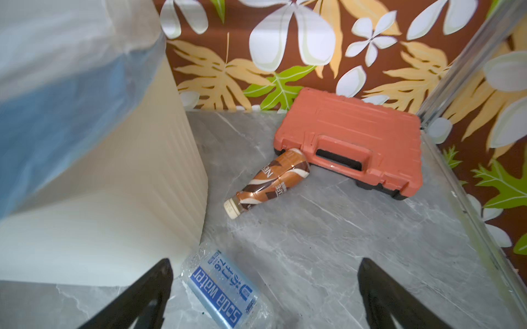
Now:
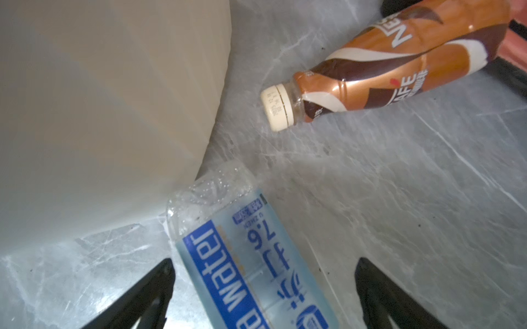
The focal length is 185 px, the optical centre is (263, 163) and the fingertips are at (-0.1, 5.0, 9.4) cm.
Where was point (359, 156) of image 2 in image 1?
[276, 221]
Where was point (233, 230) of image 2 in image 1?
[209, 266]
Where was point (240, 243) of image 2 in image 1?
[212, 270]
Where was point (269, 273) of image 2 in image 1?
[225, 278]
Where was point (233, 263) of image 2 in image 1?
[211, 279]
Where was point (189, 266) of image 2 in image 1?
[194, 286]
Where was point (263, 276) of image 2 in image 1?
[223, 280]
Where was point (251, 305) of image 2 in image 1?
[220, 293]
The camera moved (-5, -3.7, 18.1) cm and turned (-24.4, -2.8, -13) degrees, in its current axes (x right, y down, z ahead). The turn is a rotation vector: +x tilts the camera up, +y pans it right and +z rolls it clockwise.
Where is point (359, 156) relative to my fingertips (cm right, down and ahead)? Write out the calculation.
In image 1: (276, 221)
Lens distortion: small
Without the rotation = (276, 221) rotated by (24.4, 2.8, 13) degrees = (280, 143)
Disparity in x = 280 - 359 = -79 px
Pixels from centre = 280 - 263 = 17 px
Depth = (focal length * move right - pixels from centre * move ahead) / disparity = (185 * (-5) - 17 * 18.1) / (-79) = (-925 - 307.7) / (-79) = -1232.7 / (-79) = 15.6 cm
Right of the camera = (x - centre x) * depth / focal length = (359 - 263) * 15.6 / 185 = 8.1 cm
Down from the camera = (y - centre y) * depth / focal length = (156 - 163) * 15.6 / 185 = -0.6 cm
Offset = (right, down, depth) - fingertips = (8.1, -0.6, 15.6) - (-0.1, 5.0, 9.4) = (8.2, -5.6, 6.2) cm
Between the fingers? no
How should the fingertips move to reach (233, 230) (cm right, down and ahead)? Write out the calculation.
In image 1: (209, 266)
Lens distortion: small, but non-square pixels can throw off triangulation
Depth ~ 9.3 cm
Right of the camera ~ -1.5 cm
Down from the camera ~ 3.2 cm
Offset = (right, down, depth) - fingertips = (-1.5, 3.2, 9.3) - (-0.1, 5.0, 9.4) = (-1.4, -1.8, -0.1) cm
Between the fingers? maybe
